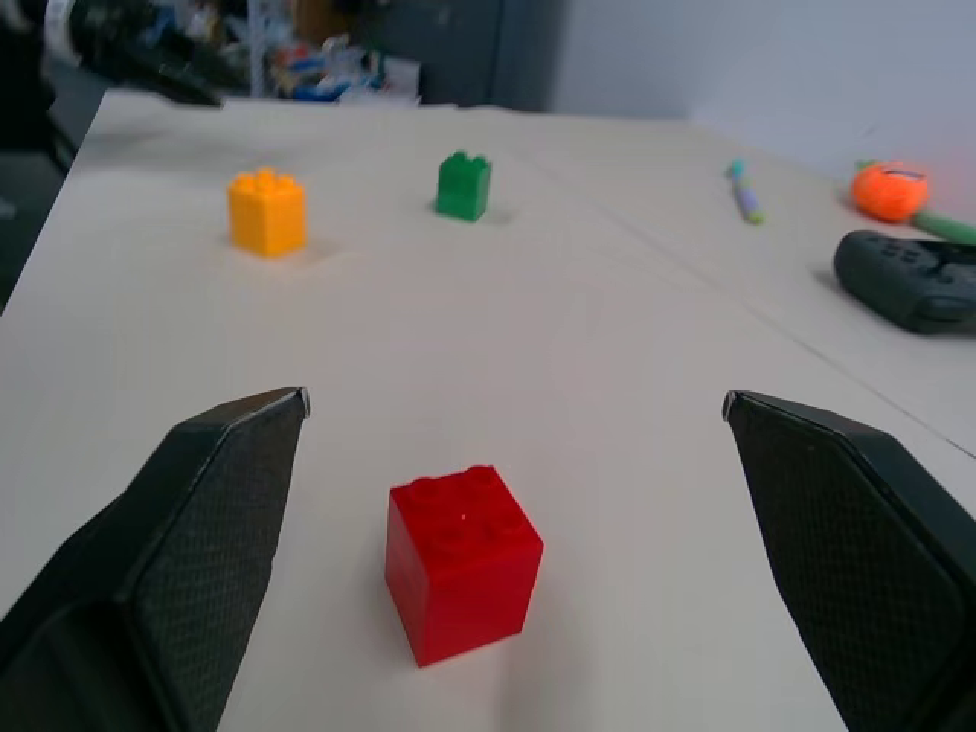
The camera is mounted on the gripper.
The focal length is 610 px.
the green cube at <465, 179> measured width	3.5 cm
